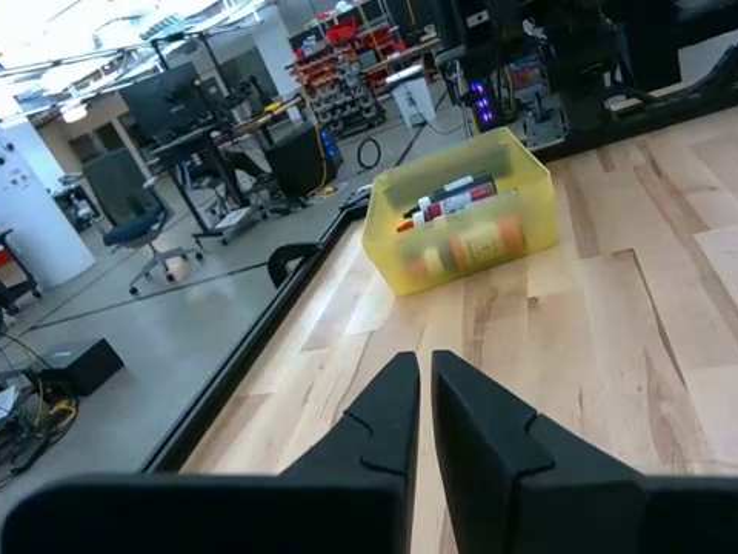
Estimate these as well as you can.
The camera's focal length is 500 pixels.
The image puts the spot at column 397, row 245 at a depth of 47 cm.
The distance between the lens and the spot at column 477, row 253 is 47 cm.
distance from the spot at column 700, row 83 to the spot at column 477, row 253 is roughly 38 cm
Seen from the camera, the spot at column 251, row 97 lies further off than the spot at column 137, row 194 by about 74 cm.
A straight line from the spot at column 319, row 403 to the spot at column 397, row 245 would be 16 cm long.
From the lens, the spot at column 700, row 83 is about 58 cm away.
In camera coordinates, the spot at column 319, row 403 has a depth of 39 cm.
